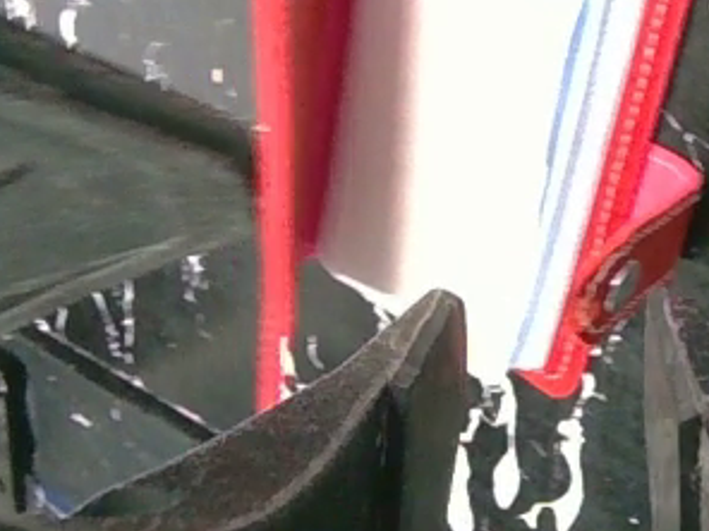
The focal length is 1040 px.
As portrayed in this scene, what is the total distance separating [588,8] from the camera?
189 mm

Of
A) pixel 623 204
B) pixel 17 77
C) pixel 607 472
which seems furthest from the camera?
pixel 607 472

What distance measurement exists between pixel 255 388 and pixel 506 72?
0.154m

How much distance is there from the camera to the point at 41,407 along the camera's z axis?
1.438 ft

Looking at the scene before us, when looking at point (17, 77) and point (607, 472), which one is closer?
point (17, 77)

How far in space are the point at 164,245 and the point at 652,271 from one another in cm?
8.8

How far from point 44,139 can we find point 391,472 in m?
0.088

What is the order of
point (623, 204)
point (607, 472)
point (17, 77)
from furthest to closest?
point (607, 472) → point (623, 204) → point (17, 77)

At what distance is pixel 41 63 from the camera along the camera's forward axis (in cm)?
17.8

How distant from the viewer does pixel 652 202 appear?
0.633ft

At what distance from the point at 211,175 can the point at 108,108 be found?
0.019 m

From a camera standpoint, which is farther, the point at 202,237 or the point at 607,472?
the point at 607,472

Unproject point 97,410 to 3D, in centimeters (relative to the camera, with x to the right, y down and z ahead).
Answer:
(-8.7, 5.0, 40.4)

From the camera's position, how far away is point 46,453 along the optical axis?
0.444m

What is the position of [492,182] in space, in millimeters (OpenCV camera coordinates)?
(28, -17, 208)

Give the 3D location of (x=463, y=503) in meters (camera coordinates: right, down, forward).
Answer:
(0.028, 0.060, 0.267)

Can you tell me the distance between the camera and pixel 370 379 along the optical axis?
0.110 metres

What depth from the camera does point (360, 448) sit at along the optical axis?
0.310 feet

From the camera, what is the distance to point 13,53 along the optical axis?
17.7 cm

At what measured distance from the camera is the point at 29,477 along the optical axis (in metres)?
0.455
